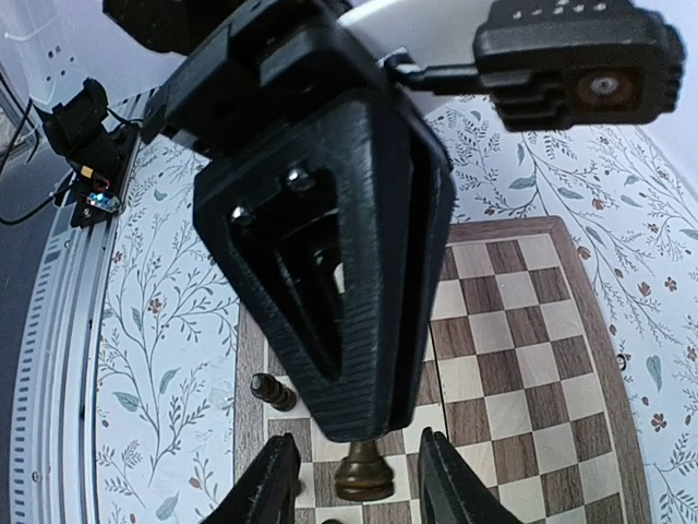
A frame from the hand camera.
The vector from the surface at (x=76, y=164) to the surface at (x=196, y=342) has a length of thirty centimetres.
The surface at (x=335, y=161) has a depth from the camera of eight centimetres.
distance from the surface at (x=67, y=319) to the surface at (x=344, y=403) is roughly thirty-nine centimetres
